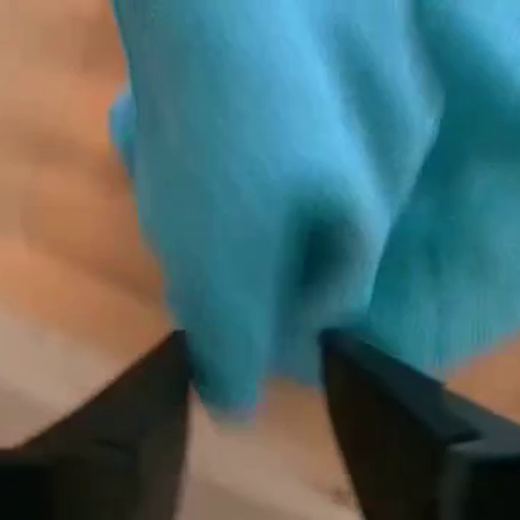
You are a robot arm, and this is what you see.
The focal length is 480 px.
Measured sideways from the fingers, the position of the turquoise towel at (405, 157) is 2.7 cm to the right.
